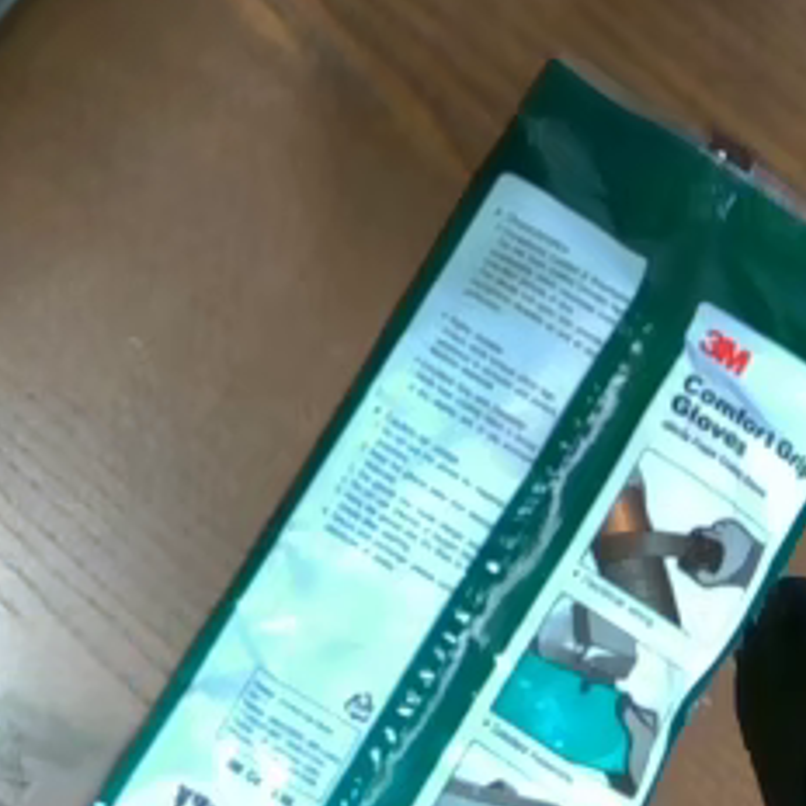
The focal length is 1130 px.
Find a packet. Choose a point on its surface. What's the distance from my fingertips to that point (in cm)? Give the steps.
Where the fingertips would meet: pixel (236, 642), depth ≈ 9.5 cm
Packet: pixel (606, 411), depth ≈ 32.7 cm
Ahead = object depth - fingertip depth = 32.7 - 9.5 = 23.2 cm
Right of the fingertips ≈ 10.5 cm
Down from the fingertips ≈ 1.5 cm
Total distance = √(ahead² + right² + down²) = √(23.2² + 10.5² + 1.5²) = 25.5 cm
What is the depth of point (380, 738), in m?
0.313
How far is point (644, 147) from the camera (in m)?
0.346
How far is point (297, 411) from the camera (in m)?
0.335
